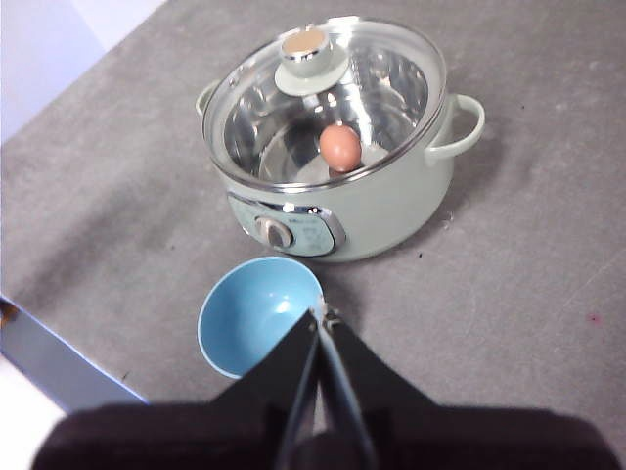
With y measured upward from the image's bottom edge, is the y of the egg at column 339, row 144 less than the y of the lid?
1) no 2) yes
2
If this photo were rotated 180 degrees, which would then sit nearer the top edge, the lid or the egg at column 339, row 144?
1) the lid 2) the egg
2
